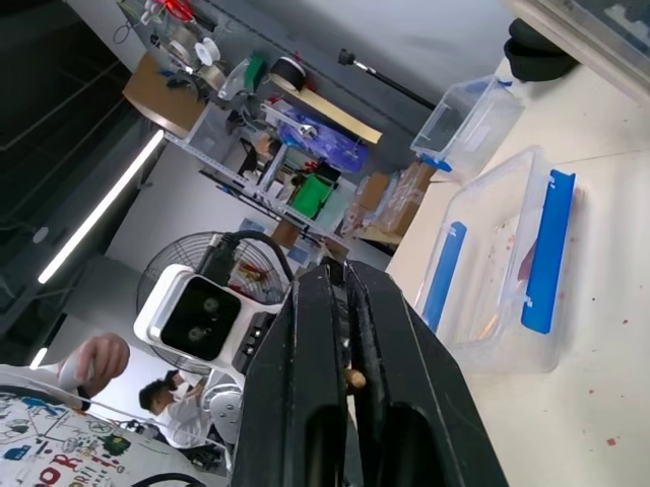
Between the spot at [424, 139] and the spot at [225, 78], the one that lies farther from the camera is the spot at [225, 78].
From where the picture was taken, the spot at [595, 324] is about twenty-nine centimetres away.
The picture puts the spot at [569, 291] at a depth of thirty-two centimetres.
The camera is separated from the spot at [288, 52] by one hundred nineteen centimetres.
